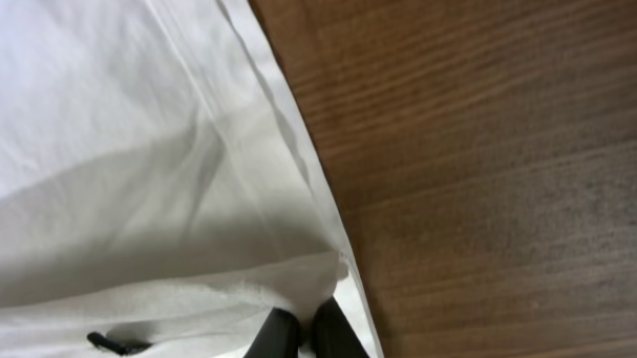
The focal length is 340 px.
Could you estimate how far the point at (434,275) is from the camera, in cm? 15.2 cm
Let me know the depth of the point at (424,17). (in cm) 12.3 cm
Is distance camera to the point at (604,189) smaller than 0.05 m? No
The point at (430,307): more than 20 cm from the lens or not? No
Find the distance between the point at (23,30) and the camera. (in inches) 5.6 in
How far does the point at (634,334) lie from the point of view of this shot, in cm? 14.8 cm
